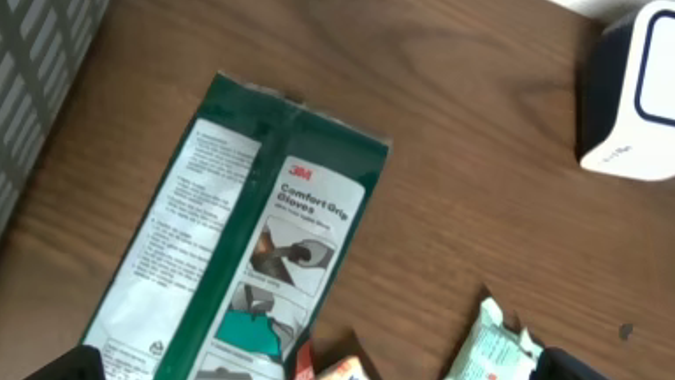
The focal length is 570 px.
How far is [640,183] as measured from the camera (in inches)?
19.60

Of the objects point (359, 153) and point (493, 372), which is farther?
point (359, 153)

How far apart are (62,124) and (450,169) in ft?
0.95

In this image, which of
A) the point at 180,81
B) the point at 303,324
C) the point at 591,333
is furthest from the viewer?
the point at 591,333

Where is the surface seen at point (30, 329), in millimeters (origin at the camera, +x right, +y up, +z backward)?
(-193, -88, -352)

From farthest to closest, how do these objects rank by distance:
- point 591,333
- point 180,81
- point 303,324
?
point 591,333 > point 180,81 > point 303,324

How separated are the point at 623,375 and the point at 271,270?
0.948 ft

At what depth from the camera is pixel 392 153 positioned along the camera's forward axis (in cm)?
44.5

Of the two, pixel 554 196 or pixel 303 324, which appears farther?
pixel 554 196

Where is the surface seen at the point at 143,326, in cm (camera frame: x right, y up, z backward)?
(-12.2, -8.6, -35.6)

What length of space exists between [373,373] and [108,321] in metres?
0.18

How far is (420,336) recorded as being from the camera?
1.366 ft

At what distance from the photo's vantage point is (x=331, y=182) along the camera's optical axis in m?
0.40

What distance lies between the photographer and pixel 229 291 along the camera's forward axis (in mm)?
365

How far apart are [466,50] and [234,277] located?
0.28 meters

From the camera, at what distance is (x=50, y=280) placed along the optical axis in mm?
361

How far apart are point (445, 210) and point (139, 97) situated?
243 millimetres

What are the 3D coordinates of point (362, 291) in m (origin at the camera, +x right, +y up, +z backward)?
(0.018, -0.072, -0.413)

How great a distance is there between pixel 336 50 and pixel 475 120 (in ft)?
0.42

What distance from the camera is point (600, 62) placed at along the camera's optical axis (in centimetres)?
47.5

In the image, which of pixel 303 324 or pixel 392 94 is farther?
pixel 392 94

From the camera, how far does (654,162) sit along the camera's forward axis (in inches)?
18.29

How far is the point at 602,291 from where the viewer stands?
0.46 m
